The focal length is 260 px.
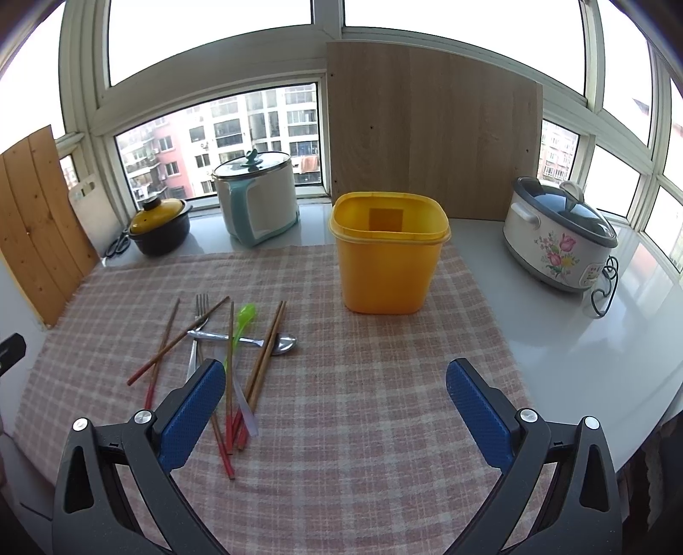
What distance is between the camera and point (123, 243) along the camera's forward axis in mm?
570

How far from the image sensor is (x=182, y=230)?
0.53m

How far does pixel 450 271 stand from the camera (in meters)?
0.44

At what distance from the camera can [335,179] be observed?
0.55m

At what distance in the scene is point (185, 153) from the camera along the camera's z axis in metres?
0.58

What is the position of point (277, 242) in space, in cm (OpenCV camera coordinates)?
(-12.1, -8.5, 52.3)

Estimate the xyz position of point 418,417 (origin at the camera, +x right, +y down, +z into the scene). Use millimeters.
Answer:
(92, 149, 257)

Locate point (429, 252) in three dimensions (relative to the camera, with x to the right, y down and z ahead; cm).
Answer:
(10.5, -3.6, 28.5)

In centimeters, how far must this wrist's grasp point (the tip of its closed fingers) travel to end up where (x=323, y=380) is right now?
18.9

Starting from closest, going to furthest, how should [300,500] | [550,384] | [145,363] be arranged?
[300,500]
[550,384]
[145,363]

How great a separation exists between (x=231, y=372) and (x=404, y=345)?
225 millimetres

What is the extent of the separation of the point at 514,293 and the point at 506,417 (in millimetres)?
424

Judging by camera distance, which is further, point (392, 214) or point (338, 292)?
point (338, 292)

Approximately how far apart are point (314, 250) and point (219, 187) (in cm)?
23.3

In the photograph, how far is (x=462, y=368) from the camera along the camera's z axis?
0.320 ft

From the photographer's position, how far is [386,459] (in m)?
0.23

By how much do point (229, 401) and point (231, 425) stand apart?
0.03 m

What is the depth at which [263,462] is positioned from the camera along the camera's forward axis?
22.3 cm

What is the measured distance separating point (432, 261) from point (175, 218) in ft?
1.71

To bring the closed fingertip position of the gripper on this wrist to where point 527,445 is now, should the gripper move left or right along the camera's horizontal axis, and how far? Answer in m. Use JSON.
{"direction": "right", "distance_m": 0.054}

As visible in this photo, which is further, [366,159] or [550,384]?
[366,159]

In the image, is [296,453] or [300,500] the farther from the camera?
[296,453]

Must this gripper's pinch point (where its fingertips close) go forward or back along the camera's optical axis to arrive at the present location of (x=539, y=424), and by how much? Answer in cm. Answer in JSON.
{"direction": "back", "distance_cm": 7.3}

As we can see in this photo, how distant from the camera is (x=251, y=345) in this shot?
33.9cm

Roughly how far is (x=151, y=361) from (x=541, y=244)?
2.174ft

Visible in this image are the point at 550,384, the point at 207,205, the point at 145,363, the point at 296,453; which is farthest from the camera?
the point at 207,205

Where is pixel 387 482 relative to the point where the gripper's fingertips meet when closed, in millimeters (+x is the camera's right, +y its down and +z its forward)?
(50, 162, 76)
